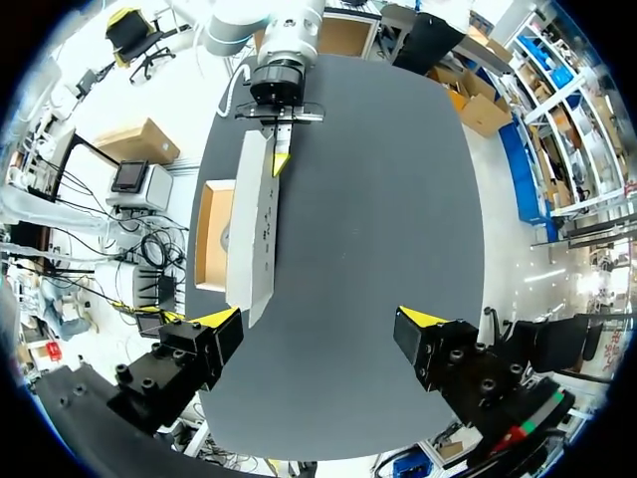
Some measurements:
The distance between the lens and pixel (395, 375) is 369 mm.
Along the camera's viewing axis, pixel (166, 117) is 1162 mm out.
Between pixel (364, 73) and pixel (166, 117), the distance is 1661 mm.
Between pixel (270, 98) and pixel (464, 161), the one that comes first in depth is pixel (270, 98).
The camera's distance to pixel (364, 73) comes out to 468 mm.
In this image, the depth of pixel (337, 198) is roughly 406 mm.
